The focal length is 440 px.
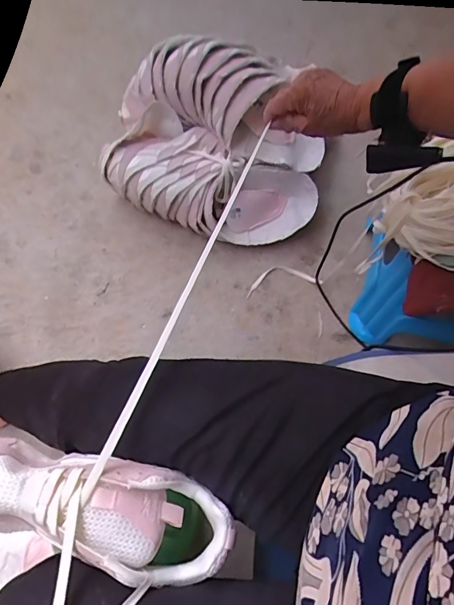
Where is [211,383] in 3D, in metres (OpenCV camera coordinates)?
(-0.016, 0.080, 0.432)

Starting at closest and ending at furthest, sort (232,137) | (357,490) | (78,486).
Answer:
(357,490), (78,486), (232,137)

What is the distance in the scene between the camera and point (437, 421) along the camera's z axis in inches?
12.03

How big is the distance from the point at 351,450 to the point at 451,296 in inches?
13.12

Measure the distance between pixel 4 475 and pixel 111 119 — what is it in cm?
92.5

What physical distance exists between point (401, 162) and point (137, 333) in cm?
56.0

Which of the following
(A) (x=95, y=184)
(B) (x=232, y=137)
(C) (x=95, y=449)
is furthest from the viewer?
(A) (x=95, y=184)

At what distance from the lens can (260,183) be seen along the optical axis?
2.815ft

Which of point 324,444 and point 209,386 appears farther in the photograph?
point 209,386

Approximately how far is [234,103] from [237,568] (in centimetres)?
71.0

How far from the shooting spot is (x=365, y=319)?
822 mm

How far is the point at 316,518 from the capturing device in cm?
33.0

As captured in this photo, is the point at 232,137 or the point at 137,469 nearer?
the point at 137,469

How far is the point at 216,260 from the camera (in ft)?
2.959

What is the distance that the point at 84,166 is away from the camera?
983mm

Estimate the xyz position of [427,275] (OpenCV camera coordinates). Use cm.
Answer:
(26.5, -3.5, 57.6)

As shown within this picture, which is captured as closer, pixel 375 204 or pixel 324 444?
pixel 324 444

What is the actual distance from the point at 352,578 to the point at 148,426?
0.692 ft

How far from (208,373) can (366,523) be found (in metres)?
0.211

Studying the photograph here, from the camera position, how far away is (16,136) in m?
0.956

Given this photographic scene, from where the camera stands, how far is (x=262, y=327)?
849mm

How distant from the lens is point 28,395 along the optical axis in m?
0.562

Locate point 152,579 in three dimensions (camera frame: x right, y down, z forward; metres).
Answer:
(-0.061, 0.225, 0.353)
